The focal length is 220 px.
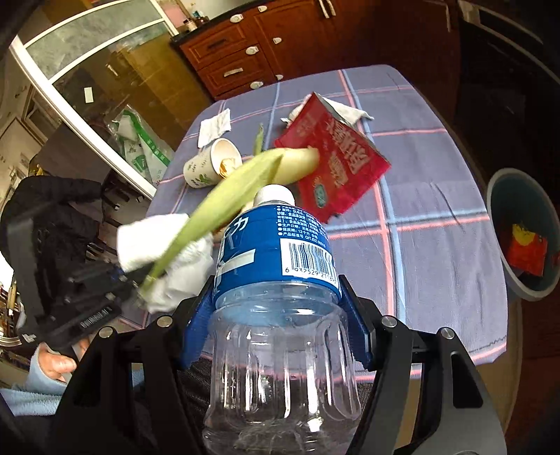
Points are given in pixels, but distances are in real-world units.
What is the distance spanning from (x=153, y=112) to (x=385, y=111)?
1028 millimetres

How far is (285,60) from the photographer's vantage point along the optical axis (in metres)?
0.913

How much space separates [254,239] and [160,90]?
1.106 metres

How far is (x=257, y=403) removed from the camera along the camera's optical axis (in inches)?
2.22

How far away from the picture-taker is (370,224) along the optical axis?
0.220 meters

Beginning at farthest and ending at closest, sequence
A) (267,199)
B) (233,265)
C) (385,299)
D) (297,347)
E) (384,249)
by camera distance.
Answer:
(384,249), (385,299), (267,199), (233,265), (297,347)

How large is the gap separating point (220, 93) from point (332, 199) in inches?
49.99

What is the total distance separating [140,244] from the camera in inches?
6.87

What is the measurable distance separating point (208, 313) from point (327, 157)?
0.626 feet

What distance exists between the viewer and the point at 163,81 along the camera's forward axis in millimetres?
791

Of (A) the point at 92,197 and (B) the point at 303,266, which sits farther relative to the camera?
(A) the point at 92,197

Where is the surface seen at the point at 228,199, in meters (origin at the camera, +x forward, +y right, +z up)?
(0.195, -0.045, 0.025)

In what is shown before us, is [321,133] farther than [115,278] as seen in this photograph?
Yes

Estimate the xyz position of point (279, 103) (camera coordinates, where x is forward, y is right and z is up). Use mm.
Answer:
(418, 4, 267)

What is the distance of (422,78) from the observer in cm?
73.1

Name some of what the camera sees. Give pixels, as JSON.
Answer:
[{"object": "clear water bottle", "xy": [280, 280]}, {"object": "grey bin", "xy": [511, 204]}]

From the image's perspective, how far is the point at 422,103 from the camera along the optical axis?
27.7 centimetres

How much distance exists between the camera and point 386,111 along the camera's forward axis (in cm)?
29.6
